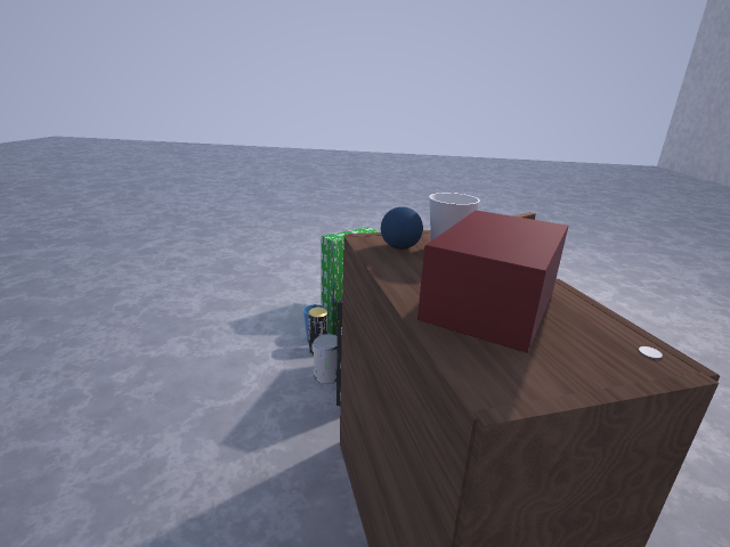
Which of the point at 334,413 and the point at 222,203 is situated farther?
the point at 222,203

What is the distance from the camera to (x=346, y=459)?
851 millimetres

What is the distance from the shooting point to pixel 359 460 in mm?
729

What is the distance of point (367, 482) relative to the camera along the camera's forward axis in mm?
683

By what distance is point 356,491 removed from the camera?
77.5 cm

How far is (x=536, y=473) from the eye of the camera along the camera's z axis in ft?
1.187

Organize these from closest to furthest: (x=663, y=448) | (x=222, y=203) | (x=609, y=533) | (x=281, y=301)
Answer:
(x=663, y=448) < (x=609, y=533) < (x=281, y=301) < (x=222, y=203)

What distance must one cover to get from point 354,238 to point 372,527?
464 millimetres

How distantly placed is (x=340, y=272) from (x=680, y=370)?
3.064 feet

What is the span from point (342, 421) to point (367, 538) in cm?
21.2

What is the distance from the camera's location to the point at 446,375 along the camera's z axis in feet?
1.235

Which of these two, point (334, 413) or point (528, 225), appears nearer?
point (528, 225)

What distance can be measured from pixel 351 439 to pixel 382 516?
185mm

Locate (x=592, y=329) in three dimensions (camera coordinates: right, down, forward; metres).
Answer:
(0.247, 0.061, 0.462)

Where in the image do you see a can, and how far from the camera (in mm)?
(316,325), 1167 mm

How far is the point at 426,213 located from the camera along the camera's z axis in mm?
2701

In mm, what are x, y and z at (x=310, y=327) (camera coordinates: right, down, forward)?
(-150, 150, 1178)

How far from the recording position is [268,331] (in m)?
1.326

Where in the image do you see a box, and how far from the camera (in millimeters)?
[492, 277], 407 millimeters

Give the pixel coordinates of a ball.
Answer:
(402,228)
